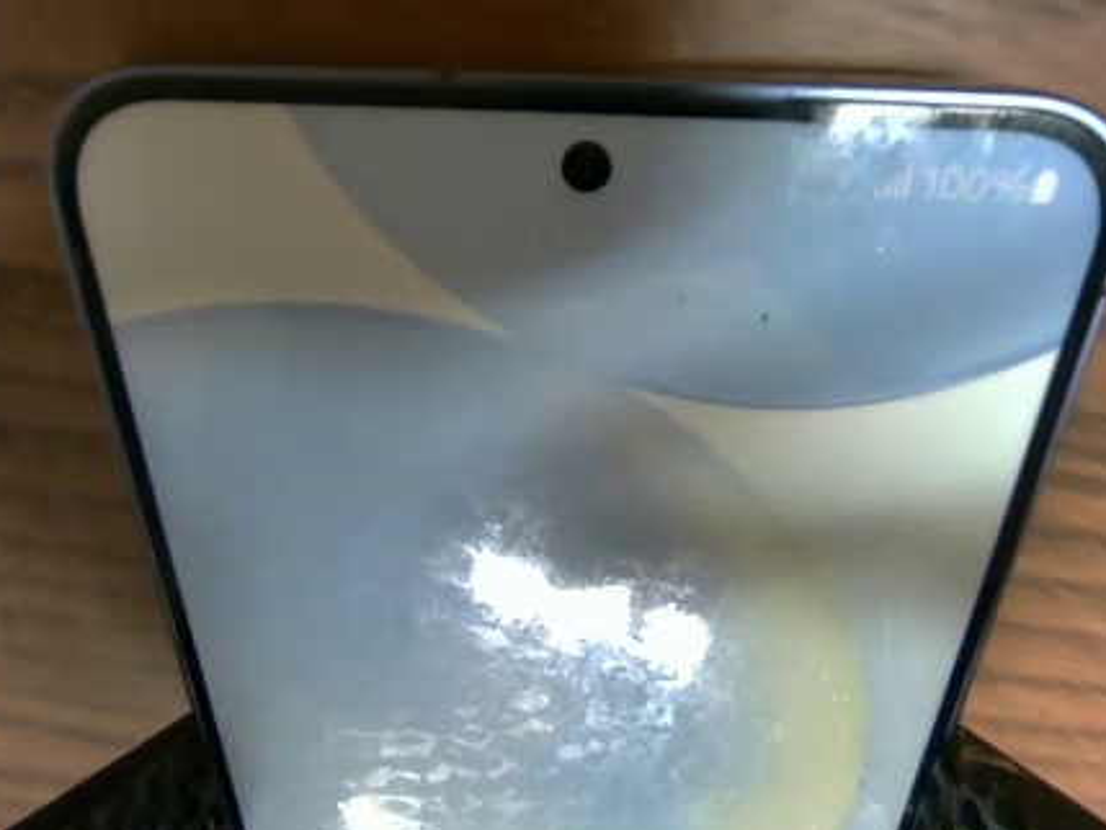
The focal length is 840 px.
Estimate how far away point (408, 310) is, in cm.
6.1
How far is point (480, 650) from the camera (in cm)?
7.6
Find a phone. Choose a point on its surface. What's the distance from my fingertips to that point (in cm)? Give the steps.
Where the fingertips would meet: at (579, 762), depth: about 9.5 cm
Phone: at (594, 357), depth: about 6.3 cm
Forward = object depth - fingertip depth = 6.3 - 9.5 = -3.2 cm
Right of the fingertips: about 0.1 cm
Down from the fingertips: about -4.2 cm
Straight-line distance = sqrt(forward^2 + right^2 + down^2) = sqrt((-3.2)^2 + 0.1^2 + (-4.2)^2) = 5.3 cm
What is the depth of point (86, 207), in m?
0.059
